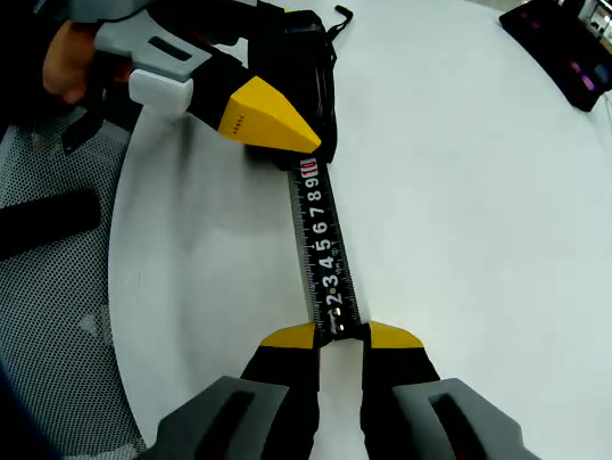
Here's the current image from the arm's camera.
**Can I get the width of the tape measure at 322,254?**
roughly 2.3 centimeters

